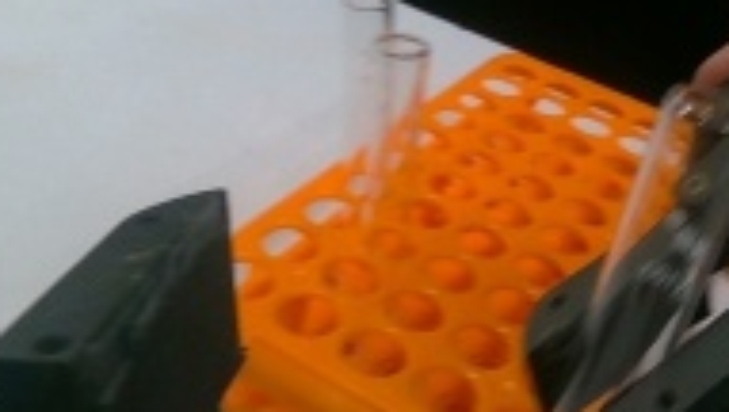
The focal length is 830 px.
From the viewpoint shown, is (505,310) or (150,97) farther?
(150,97)

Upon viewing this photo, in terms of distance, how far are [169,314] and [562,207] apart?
0.24 metres

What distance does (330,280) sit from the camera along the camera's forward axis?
0.845ft

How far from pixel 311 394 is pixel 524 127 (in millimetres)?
183

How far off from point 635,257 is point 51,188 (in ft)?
0.91

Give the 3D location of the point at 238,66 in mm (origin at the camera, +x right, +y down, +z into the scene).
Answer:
(-65, -74, 452)

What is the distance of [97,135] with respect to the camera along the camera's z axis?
14.93 inches

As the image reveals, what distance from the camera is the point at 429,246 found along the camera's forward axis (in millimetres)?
270

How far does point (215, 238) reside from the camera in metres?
0.09

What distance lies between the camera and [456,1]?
4.071 feet

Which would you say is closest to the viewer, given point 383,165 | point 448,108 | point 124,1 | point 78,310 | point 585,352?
point 78,310

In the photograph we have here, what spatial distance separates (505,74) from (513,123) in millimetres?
40

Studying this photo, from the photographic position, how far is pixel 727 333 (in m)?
0.12

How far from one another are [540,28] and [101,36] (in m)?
0.82

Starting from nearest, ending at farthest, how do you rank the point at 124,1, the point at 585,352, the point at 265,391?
1. the point at 585,352
2. the point at 265,391
3. the point at 124,1

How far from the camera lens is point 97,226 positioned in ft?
1.08

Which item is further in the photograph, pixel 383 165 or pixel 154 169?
pixel 154 169

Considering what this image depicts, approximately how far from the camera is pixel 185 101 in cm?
41.5

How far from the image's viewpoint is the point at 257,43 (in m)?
0.48

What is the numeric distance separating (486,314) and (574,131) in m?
0.13

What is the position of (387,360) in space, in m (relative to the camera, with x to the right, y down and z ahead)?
(0.007, 0.043, 0.232)

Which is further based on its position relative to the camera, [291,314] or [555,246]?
[555,246]

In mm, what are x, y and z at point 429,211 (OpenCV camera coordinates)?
(23, 2, 290)
